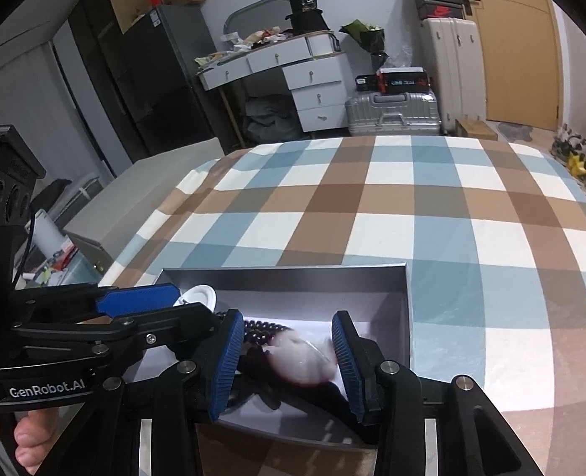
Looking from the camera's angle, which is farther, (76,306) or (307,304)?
(307,304)

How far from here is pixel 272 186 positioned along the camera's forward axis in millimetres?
378

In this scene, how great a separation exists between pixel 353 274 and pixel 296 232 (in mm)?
143

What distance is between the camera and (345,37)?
53.07 inches

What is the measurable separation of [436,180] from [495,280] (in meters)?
0.163

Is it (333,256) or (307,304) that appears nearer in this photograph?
(307,304)

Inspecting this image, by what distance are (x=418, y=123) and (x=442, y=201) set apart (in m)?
1.055

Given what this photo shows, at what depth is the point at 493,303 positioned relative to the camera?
152mm

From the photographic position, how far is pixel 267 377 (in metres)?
0.127

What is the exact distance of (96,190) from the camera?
4.329 feet

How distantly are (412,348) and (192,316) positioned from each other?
4.23 inches

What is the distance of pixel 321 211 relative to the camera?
0.298 metres

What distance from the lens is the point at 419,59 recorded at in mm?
1296

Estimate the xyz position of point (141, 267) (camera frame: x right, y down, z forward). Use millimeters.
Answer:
(-213, 40, 319)

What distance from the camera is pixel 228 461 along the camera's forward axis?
0.119 m

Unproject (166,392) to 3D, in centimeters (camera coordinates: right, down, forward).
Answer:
(-3.7, 4.5, 6.0)

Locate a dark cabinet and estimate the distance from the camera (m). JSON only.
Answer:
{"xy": [134, 81], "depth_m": 1.595}

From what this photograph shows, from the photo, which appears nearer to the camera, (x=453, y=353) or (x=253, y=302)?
(x=453, y=353)
